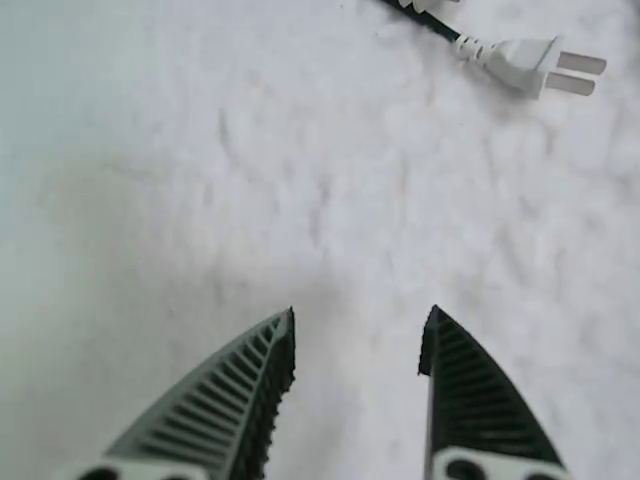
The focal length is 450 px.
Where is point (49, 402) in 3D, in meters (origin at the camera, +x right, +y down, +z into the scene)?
(-0.095, 0.061, 0.165)

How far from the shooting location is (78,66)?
0.18 m

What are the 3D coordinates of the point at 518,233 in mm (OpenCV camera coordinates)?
(68, -1, 149)

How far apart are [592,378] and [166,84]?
0.588 ft

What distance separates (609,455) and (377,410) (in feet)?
0.23

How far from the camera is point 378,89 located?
0.534 ft

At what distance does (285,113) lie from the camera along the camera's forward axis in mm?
167

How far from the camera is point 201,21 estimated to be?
0.583 ft

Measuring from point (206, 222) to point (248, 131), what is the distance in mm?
37

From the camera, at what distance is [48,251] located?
0.569ft

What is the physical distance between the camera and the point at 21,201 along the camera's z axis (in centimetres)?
17.8

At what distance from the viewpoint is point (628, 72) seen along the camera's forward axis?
149 mm

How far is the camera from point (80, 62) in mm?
183

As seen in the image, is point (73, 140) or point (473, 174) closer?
point (473, 174)

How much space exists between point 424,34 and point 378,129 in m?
0.04

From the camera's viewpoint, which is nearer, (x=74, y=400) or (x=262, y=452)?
(x=262, y=452)

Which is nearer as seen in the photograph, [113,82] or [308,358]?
[308,358]

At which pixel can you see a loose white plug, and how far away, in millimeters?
(529,66), 147 millimeters
